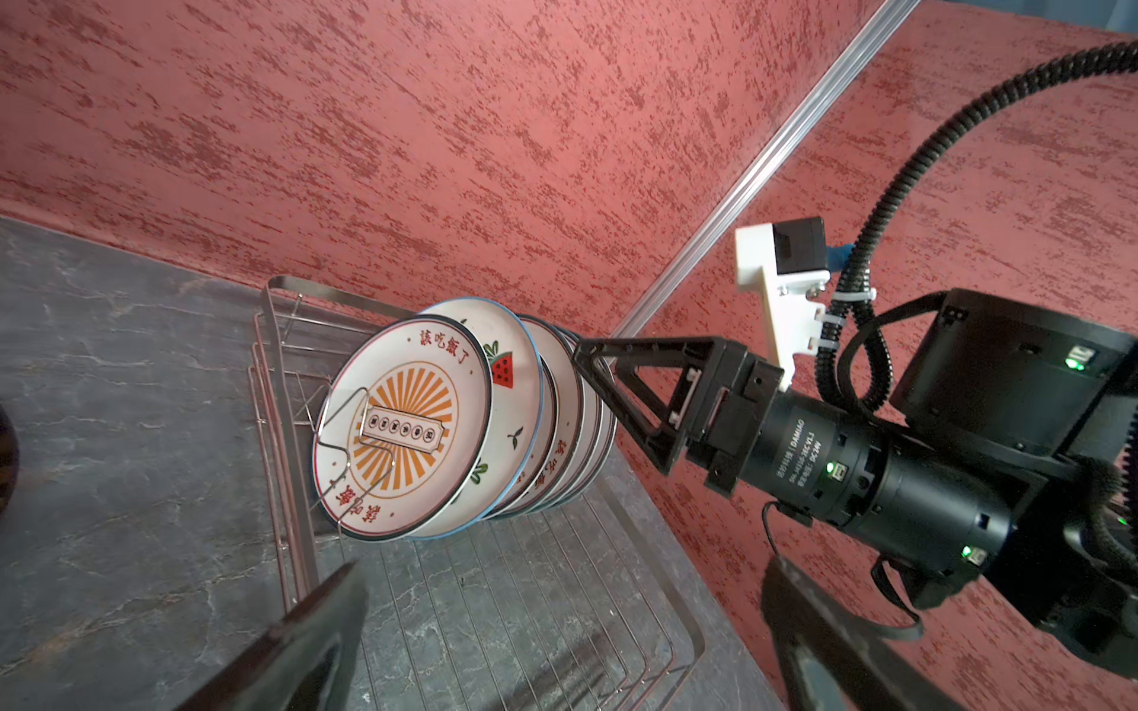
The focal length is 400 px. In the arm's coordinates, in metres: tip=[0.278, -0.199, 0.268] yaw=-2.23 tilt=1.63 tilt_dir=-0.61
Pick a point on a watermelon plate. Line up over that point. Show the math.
Watermelon plate: pixel (505, 378)
Spot straight below the gripper: below the image
Error right in the image ≈ 0.007 m
Error up in the image ≈ 0.256 m
Image right, in the arm's axes = (cos(yaw), sin(yaw)) = (cos(-2.23), sin(-2.23)) = (-0.612, -0.790)
Image up, in the arm's axes = (-sin(yaw), cos(yaw)) = (0.790, -0.612)
Move = error right × image right + error up × image up = 0.007 × (-0.612, -0.790) + 0.256 × (0.790, -0.612) = (0.198, -0.162) m
New position = tip + move = (0.278, -0.199) + (0.198, -0.162) = (0.476, -0.361) m
Length of the move = √(0.198² + (-0.162)²) = 0.256 m
Lined up before the move (within 0.02 m)? 0.256 ≥ 0.02, so no
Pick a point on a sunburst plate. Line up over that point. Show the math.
Sunburst plate: pixel (400, 424)
Spot straight below the gripper: below the image
Error right in the image ≈ -0.045 m
Error up in the image ≈ 0.232 m
Image right, in the arm's axes = (cos(yaw), sin(yaw)) = (cos(-2.23), sin(-2.23)) = (-0.612, -0.790)
Image up, in the arm's axes = (-sin(yaw), cos(yaw)) = (0.790, -0.612)
Move = error right × image right + error up × image up = -0.045 × (-0.612, -0.790) + 0.232 × (0.790, -0.612) = (0.211, -0.106) m
New position = tip + move = (0.278, -0.199) + (0.211, -0.106) = (0.489, -0.305) m
Length of the move = √(0.211² + (-0.106)²) = 0.236 m
Lined up before the move (within 0.02 m)? 0.236 ≥ 0.02, so no
